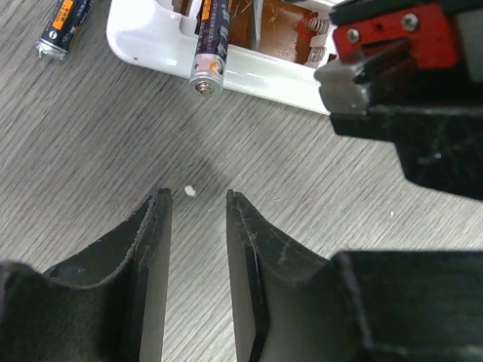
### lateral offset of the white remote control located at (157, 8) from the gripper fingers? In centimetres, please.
left by 1.3 centimetres

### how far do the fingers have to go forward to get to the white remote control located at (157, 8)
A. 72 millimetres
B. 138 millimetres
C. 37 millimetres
C.

